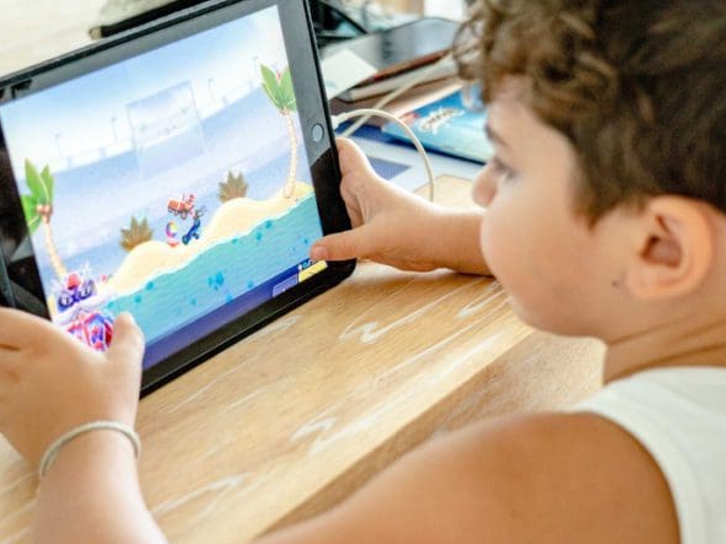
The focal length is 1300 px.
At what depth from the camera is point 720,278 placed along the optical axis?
699 mm

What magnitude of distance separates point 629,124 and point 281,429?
295 millimetres

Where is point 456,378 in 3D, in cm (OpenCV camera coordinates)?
(6, 7, 86)

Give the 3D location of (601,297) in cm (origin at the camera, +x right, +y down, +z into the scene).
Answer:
(13, 1, 73)

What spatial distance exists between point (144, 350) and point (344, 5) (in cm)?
75

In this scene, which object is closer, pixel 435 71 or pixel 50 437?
pixel 50 437

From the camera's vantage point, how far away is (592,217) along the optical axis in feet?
2.28

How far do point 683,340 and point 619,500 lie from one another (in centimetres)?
12

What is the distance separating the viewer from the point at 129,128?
820 mm

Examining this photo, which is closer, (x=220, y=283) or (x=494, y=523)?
(x=494, y=523)

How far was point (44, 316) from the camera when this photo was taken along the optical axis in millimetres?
786

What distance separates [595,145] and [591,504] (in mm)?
184

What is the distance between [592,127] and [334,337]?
301mm

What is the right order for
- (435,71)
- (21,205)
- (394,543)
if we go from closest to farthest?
(394,543)
(21,205)
(435,71)

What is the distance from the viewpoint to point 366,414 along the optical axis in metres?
0.82

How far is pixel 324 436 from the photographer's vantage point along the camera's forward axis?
0.80 metres

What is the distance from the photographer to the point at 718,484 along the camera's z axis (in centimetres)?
65

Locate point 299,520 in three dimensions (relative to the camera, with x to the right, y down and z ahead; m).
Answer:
(-0.04, 0.14, 0.74)

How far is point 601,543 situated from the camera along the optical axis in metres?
0.65

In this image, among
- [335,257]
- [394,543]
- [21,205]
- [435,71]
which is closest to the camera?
[394,543]

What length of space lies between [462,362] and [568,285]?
17 centimetres

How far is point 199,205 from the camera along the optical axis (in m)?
0.87

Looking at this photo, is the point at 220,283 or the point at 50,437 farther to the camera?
the point at 220,283
